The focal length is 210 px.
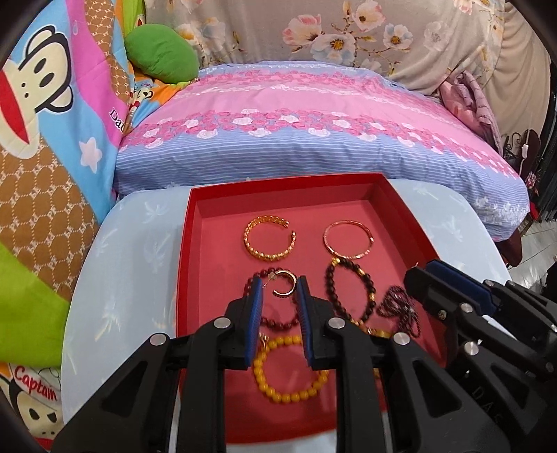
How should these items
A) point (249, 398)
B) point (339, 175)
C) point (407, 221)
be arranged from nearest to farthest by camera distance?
point (249, 398) → point (407, 221) → point (339, 175)

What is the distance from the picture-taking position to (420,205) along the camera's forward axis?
0.926 feet

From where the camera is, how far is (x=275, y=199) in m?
0.26

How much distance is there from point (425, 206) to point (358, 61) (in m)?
0.94

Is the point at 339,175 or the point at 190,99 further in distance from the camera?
the point at 190,99

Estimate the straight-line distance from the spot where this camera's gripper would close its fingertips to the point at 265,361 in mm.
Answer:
85

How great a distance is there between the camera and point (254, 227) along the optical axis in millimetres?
249

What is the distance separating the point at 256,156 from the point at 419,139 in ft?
1.22

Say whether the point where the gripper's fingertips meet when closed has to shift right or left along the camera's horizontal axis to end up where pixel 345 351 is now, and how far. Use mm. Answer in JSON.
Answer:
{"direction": "right", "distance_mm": 23}

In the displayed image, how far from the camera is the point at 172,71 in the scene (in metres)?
0.52

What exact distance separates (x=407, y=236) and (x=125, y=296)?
0.33m

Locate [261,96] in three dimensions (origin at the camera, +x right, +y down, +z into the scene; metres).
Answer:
(-0.044, -0.326, 0.468)

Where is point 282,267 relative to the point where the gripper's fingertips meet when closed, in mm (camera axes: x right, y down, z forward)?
(4, 8, 87)

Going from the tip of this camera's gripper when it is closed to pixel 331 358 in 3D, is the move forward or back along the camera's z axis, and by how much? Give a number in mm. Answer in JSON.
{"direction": "back", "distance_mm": 66}

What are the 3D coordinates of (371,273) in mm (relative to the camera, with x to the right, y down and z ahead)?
(101, 51, 212)

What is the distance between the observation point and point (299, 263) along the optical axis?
221 millimetres

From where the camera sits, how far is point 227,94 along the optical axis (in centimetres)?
48.9

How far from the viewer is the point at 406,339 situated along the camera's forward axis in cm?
6.2

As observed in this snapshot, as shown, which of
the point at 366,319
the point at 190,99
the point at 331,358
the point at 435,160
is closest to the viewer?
the point at 331,358

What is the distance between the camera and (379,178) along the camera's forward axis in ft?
0.84

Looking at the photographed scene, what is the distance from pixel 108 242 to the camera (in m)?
0.23

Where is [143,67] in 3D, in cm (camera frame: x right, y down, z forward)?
(-44.1, -52.0, 44.6)

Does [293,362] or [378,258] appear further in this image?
[378,258]

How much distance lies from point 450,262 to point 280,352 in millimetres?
242

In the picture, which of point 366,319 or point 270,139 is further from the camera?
point 270,139

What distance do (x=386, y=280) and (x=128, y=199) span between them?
1.264ft

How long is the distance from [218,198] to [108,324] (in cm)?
19.9
